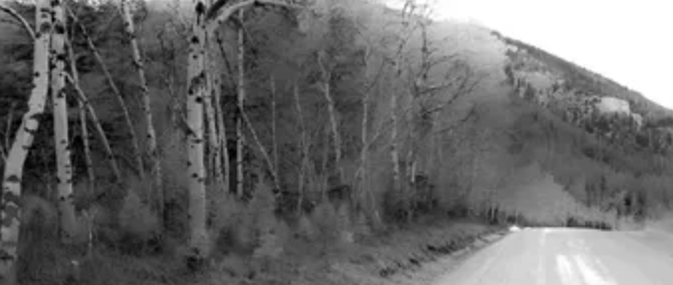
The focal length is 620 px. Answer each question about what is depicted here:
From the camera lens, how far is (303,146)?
77.2 ft

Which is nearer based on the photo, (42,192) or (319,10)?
(319,10)

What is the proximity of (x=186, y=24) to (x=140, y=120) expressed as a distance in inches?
582

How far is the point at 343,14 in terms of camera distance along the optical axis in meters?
12.7

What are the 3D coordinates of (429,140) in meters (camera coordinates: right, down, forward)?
(6.07, -0.12, 41.83)

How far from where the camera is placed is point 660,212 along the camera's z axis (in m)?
80.7

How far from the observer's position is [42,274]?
800 centimetres

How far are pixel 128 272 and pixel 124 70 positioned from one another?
74.8ft

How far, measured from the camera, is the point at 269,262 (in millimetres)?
12447

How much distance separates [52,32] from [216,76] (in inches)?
498

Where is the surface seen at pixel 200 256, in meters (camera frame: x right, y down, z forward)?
(-2.36, 1.96, 10.46)

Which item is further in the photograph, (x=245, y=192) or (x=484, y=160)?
(x=484, y=160)

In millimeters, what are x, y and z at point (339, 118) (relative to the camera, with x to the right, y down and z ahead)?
(101, -1196, 31227)

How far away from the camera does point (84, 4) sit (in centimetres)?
2278

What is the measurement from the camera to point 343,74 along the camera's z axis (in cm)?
3115

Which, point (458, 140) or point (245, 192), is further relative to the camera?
point (458, 140)

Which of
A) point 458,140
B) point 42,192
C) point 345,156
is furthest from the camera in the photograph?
point 458,140

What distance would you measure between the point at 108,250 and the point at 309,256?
487 centimetres

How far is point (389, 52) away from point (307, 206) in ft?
33.1

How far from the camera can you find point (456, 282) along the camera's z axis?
1502cm

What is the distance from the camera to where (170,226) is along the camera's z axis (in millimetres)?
14507

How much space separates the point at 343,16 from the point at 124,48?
2130 centimetres

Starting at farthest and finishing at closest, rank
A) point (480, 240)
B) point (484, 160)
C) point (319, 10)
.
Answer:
1. point (484, 160)
2. point (480, 240)
3. point (319, 10)
